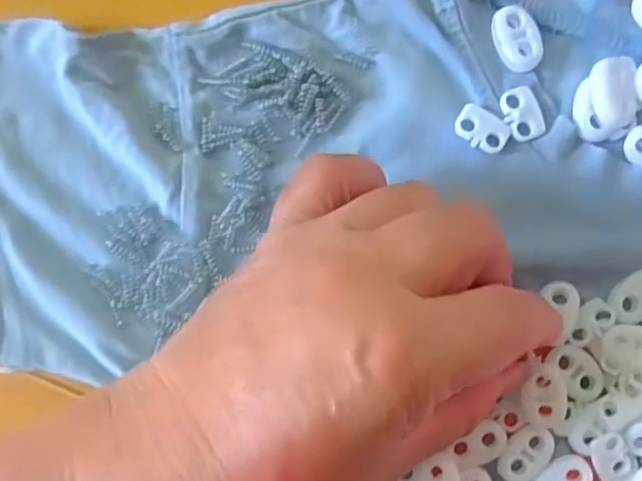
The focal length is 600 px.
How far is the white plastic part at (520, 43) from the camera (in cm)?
20.3
